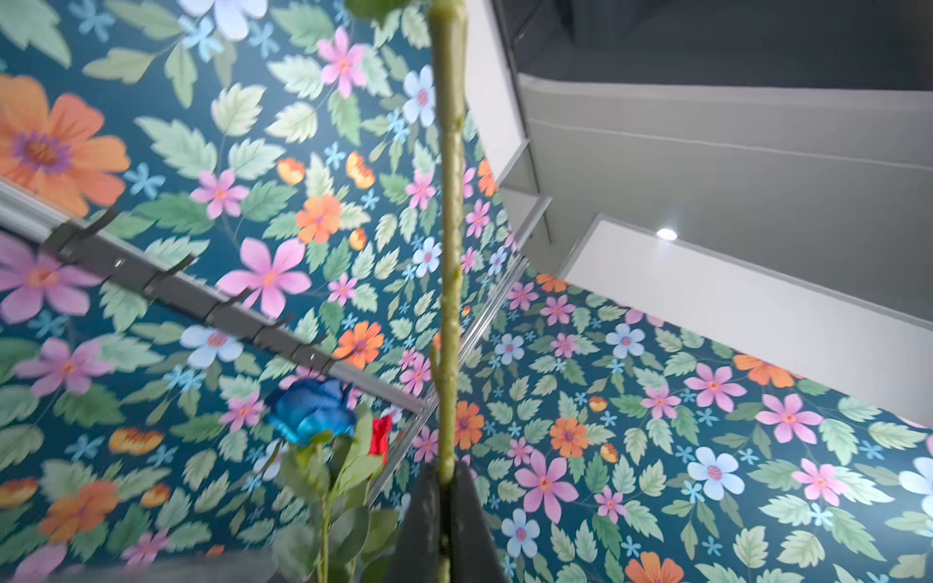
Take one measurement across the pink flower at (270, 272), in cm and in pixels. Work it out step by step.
True size ≈ 11.0 cm
Endpoints: (240, 253), (301, 292)
Size in the image = √((301 − 240)² + (292 − 253)²) = 72 px
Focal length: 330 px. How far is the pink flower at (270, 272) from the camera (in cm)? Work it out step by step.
Depth = focal length × true size / size in the image = 330 × 11.0 / 72 = 50.4 cm
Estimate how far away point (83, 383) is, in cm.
41.0
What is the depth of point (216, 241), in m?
0.45
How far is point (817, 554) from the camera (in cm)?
56.1
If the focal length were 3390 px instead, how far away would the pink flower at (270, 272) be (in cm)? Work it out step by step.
Depth = focal length × true size / size in the image = 3390 × 11.0 / 72 = 517.9 cm
